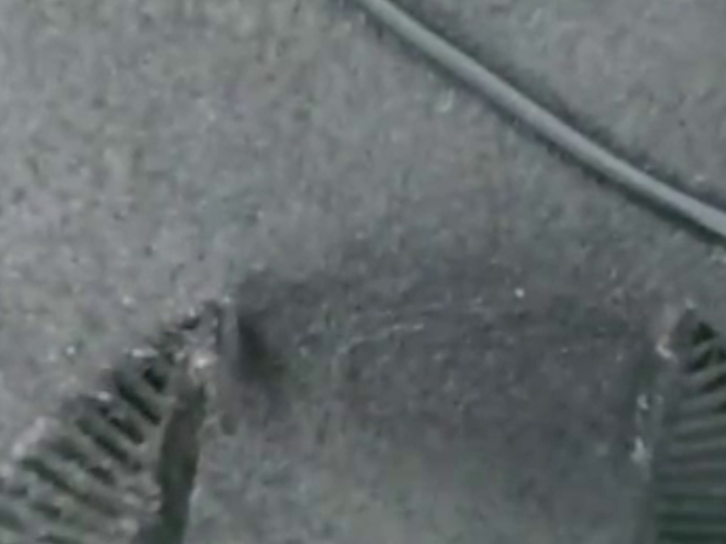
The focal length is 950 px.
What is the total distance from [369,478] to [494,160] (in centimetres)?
4.8

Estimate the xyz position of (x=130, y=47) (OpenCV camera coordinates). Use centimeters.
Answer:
(-2.9, -2.8, 11.7)

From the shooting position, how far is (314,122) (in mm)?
121

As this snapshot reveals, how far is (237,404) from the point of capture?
0.432 ft

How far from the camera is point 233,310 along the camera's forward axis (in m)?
0.128

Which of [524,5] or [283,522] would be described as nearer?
[524,5]

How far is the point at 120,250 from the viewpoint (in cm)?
12.5

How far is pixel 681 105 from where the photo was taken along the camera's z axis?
0.121m

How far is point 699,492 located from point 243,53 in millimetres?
72

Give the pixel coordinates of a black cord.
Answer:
[488, 93]

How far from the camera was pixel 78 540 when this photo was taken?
0.287 ft

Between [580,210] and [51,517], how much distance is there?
2.91 inches

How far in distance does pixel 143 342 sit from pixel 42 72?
3.8 cm

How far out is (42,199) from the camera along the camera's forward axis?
123 mm

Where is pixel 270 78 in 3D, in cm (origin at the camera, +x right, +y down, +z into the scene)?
(-1.2, -2.5, 11.9)

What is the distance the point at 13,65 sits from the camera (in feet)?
0.384
